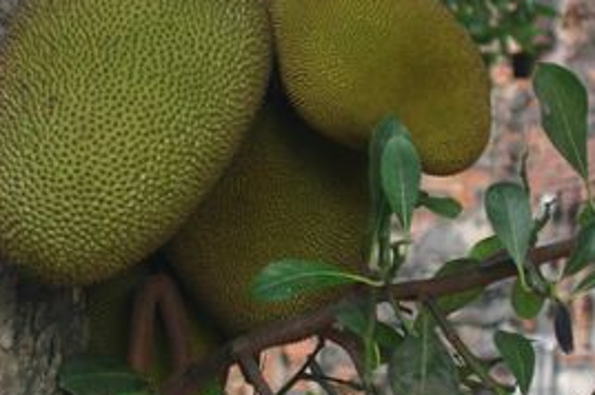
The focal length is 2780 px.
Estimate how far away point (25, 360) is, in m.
2.433
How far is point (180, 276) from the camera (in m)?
2.672
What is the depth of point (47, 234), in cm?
233.8
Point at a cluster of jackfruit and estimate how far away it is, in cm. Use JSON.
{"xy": [209, 109], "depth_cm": 241.1}
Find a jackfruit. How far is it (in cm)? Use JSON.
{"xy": [120, 92], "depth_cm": 237.0}
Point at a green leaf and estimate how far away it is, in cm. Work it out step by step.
Location: (565, 114)
Endpoints: (549, 63), (585, 180)
Size in the image = √((585 − 549)² + (180 − 63)²) = 122 px
True size ≈ 11.3 cm
Depth = focal length × true size ÷ size in the image = 2780 × 11.3 ÷ 122 = 257.5 cm
